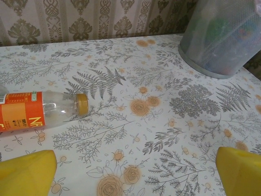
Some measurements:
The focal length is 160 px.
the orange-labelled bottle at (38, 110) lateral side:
Left.
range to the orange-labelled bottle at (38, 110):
24.3 cm.
